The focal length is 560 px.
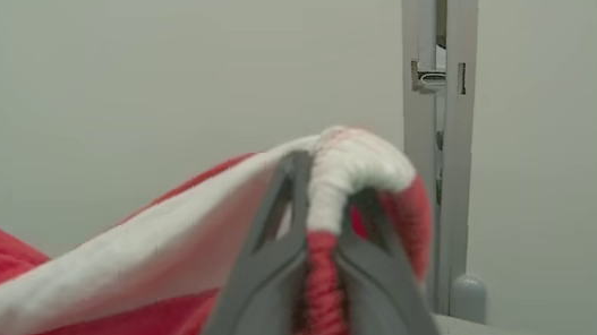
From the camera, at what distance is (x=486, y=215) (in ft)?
2.12

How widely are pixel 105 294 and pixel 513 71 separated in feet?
1.75

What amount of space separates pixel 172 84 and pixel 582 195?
522 mm

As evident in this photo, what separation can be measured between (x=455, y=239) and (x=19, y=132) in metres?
0.70

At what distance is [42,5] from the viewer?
31.69 inches

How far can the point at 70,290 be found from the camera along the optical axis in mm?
145

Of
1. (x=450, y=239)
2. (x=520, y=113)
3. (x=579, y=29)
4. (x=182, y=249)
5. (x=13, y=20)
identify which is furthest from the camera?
(x=13, y=20)

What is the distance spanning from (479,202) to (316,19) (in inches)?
11.15

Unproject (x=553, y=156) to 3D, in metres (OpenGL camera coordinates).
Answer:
(0.272, 0.012, -0.592)

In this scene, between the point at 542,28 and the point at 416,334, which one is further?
the point at 542,28

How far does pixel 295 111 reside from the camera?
698 millimetres

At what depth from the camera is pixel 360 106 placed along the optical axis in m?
0.66

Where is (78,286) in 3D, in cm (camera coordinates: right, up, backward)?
(-5.5, -3.0, -14.4)

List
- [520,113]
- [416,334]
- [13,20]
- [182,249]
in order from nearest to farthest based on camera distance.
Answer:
1. [416,334]
2. [182,249]
3. [520,113]
4. [13,20]

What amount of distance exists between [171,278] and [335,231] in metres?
0.07

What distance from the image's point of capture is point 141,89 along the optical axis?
784mm

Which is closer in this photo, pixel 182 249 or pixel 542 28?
pixel 182 249

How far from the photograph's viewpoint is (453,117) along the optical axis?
62.3 cm

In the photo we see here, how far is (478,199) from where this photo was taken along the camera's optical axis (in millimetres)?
644

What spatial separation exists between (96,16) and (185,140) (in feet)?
0.71

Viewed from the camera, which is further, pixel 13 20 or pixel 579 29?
pixel 13 20

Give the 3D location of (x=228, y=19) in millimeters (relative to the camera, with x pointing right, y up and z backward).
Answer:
(-88, 186, -691)

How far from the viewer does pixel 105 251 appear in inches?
5.52
